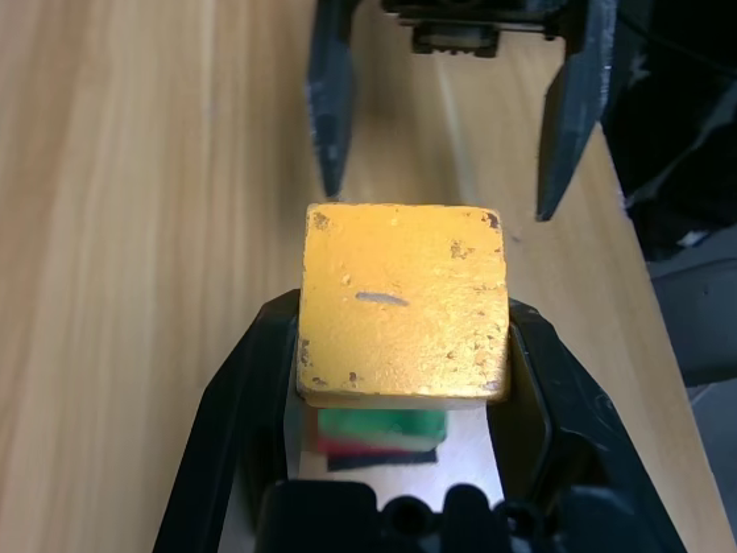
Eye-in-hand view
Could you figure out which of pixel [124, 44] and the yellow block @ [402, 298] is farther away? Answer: Pixel [124, 44].
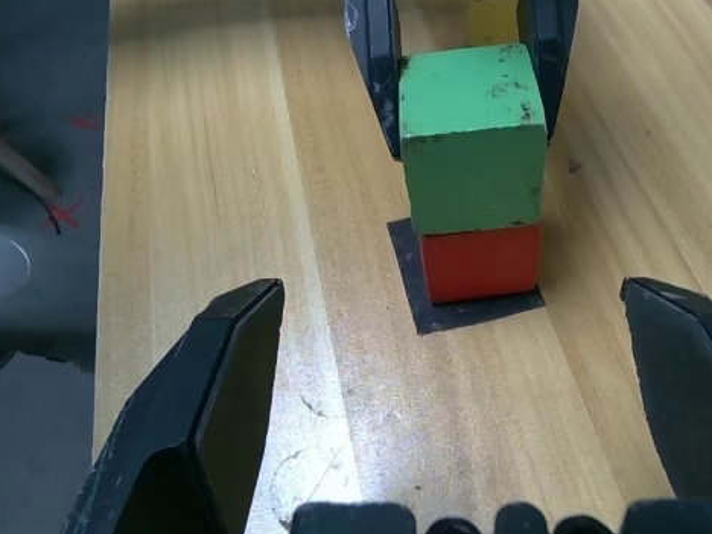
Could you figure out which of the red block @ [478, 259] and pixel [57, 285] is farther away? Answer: Pixel [57, 285].
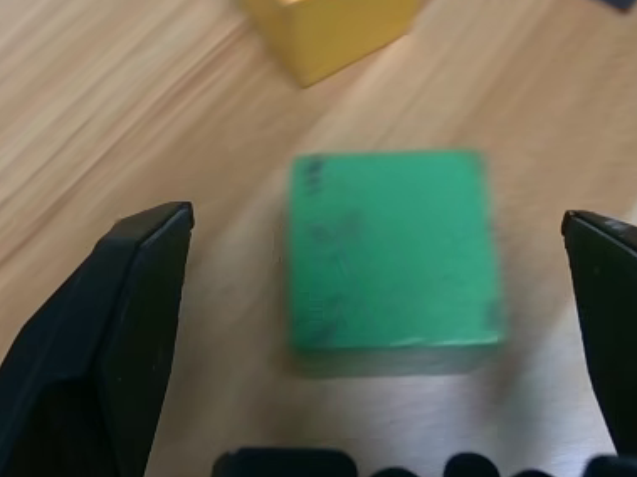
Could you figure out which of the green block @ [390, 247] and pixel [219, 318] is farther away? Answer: Pixel [219, 318].
